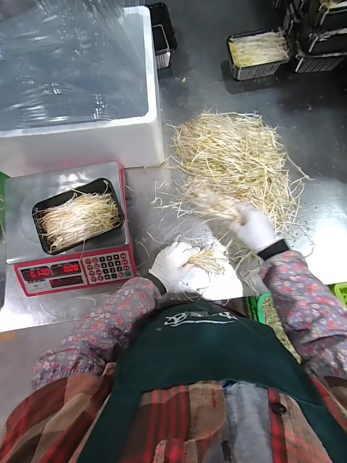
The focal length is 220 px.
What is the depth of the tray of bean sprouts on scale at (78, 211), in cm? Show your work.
Edge pixels: (37, 233), (118, 200)
True size ≈ 19.6 cm
Size in the image = √((118 - 37)² + (233 - 200)²) = 87 px
Depth = focal length · true size / size in the image = 220 · 19.6 / 87 = 49.6 cm
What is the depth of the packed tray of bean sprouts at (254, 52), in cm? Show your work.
Edge pixels: (229, 59), (289, 49)
True size ≈ 19.2 cm
Size in the image = √((289 - 229)² + (59 - 49)²) = 61 px
Depth = focal length · true size / size in the image = 220 · 19.2 / 61 = 69.2 cm
